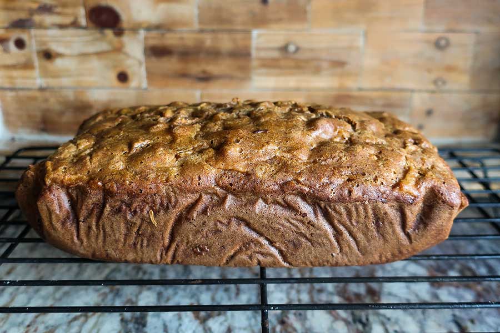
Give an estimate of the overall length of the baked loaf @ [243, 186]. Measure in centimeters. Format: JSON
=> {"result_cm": 22.5}
